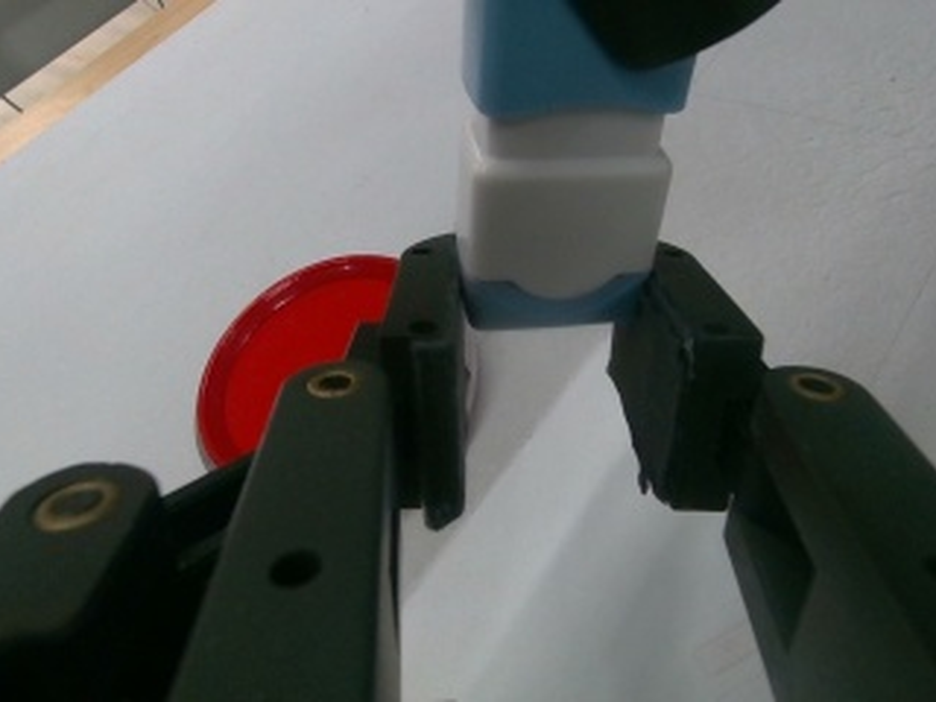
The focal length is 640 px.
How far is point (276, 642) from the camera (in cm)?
4.6
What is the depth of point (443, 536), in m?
0.153
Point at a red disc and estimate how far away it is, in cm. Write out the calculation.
Location: (285, 343)
Opposite edges: (197, 432), (369, 256)
Apparent size = sqrt((369 - 197)^2 + (432 - 256)^2) = 246 px
Physical size: about 6.8 cm
Distance = focal length * physical size / apparent size = 640 * 6.8 / 246 = 17.7 cm
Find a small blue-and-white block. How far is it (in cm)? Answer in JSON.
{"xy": [565, 188], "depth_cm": 9.0}
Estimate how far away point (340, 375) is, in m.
0.080
